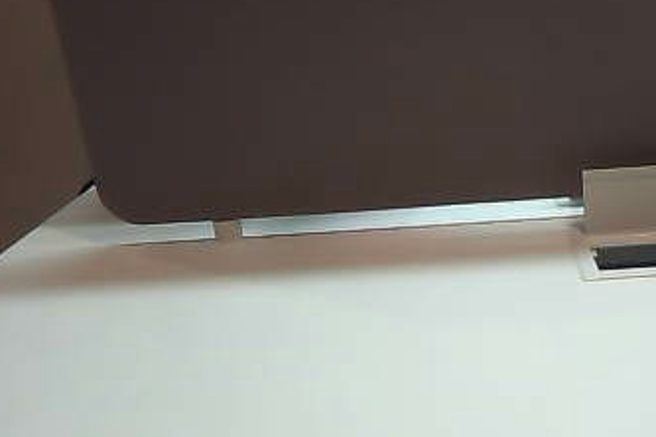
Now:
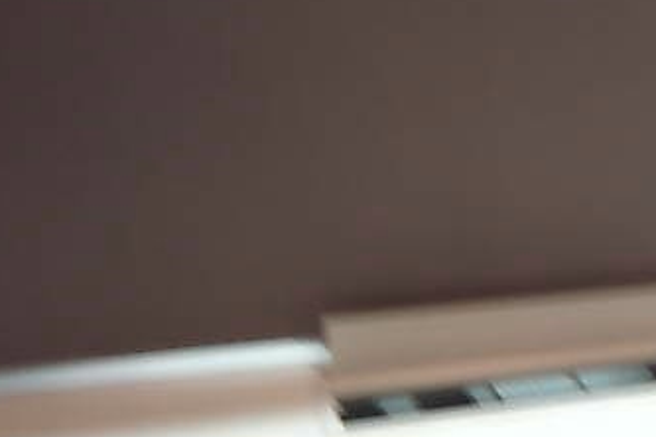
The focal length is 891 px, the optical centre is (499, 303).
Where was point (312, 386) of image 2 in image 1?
[568, 237]
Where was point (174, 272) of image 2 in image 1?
[440, 120]
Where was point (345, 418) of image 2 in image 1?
[602, 267]
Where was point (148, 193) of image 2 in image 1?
[419, 37]
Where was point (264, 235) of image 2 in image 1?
[527, 82]
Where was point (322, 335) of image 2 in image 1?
[578, 190]
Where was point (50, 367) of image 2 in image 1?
[328, 211]
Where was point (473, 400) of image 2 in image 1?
out of view
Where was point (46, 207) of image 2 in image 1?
[328, 51]
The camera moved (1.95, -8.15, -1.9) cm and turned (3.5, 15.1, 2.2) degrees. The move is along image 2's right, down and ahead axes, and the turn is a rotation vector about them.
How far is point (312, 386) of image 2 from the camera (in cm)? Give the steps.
In image 1: (568, 237)
Lens distortion: small
With the camera's turn undone = (568, 237) rotated by (-3.5, -15.1, -2.2) degrees = (330, 293)
Shift in y = 293 - 386 = -93 px
Pixels from centre = 293 - 303 = -10 px
Depth = (focal length × move down - pixels from centre × move ahead) / shift = (891 × (-8.15) - (-10) × (-1.9)) / (-93) = (-7261.65 - 19) / (-93) = -7280.65 / (-93) = 78.3 cm
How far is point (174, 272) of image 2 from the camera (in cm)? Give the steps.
In image 1: (440, 120)
Lens distortion: small
With the camera's turn undone = (440, 120) rotated by (-3.5, -15.1, -2.2) degrees = (190, 175)
Shift in y = 175 - 272 = -97 px
Pixels from centre = 175 - 303 = -128 px
Depth = (focal length × move down - pixels from centre × move ahead) / shift = (891 × (-8.15) - (-128) × (-1.9)) / (-97) = (-7261.65 - 243.2) / (-97) = -7504.85 / (-97) = 77.4 cm
